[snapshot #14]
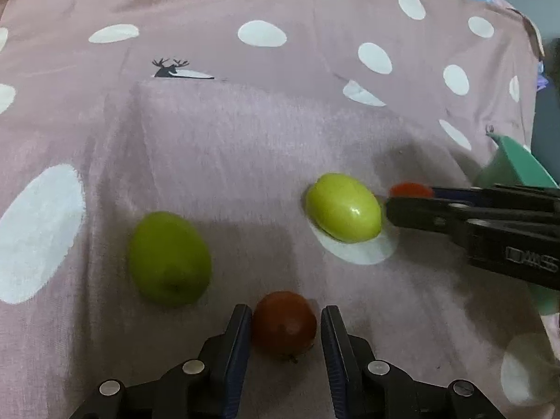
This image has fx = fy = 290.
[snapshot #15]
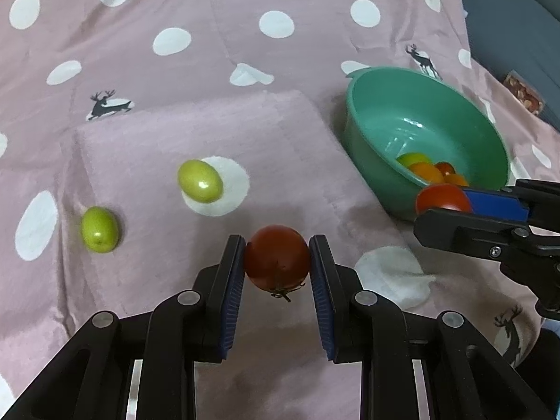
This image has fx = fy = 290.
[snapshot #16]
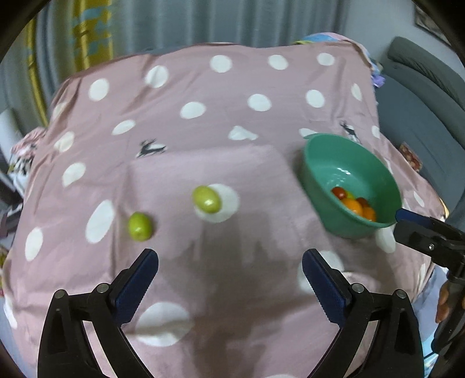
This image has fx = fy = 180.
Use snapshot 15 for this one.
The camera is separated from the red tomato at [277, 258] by 10.6 cm.
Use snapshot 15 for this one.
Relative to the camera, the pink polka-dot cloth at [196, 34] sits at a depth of 45.7 cm.
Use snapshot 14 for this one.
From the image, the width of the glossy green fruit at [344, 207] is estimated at 4.7 cm.
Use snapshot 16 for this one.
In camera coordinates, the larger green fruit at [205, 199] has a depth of 24.4 cm.
